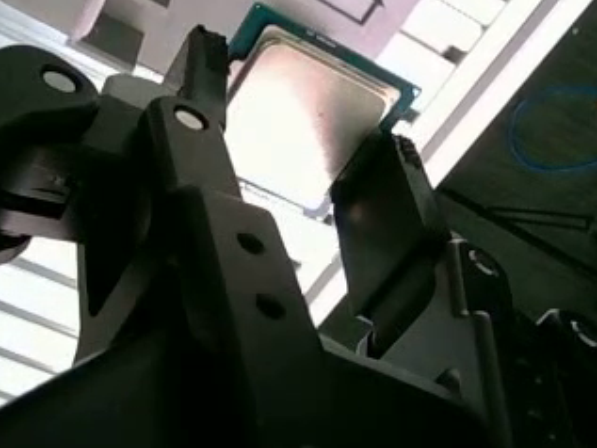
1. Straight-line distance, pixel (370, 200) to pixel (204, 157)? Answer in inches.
2.1 inches
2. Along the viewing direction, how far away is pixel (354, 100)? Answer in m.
0.145 metres
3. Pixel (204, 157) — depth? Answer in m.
0.103 metres
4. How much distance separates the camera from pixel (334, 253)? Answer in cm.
45.9 centimetres
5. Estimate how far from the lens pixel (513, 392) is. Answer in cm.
9.2 centimetres
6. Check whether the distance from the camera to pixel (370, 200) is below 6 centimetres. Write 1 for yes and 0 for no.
0
